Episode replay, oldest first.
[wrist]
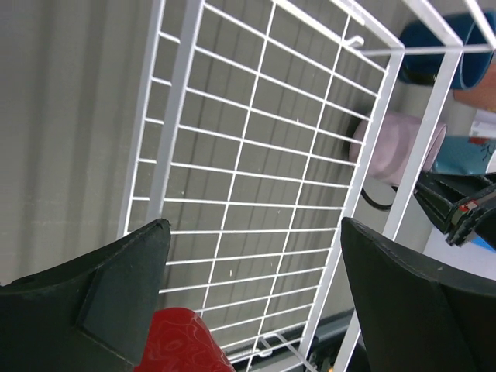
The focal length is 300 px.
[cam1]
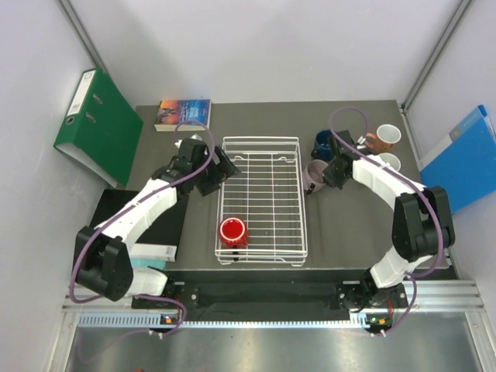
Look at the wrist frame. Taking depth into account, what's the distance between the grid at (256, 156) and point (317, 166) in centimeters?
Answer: 9.8
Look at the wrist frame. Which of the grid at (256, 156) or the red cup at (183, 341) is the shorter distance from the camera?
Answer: red cup
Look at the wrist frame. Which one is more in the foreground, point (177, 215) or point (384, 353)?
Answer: point (384, 353)
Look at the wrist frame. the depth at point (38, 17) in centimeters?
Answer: 18.0
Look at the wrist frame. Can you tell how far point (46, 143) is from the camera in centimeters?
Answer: 20.2
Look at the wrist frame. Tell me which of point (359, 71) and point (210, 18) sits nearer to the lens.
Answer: point (210, 18)
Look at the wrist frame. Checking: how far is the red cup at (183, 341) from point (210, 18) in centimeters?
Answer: 25.1
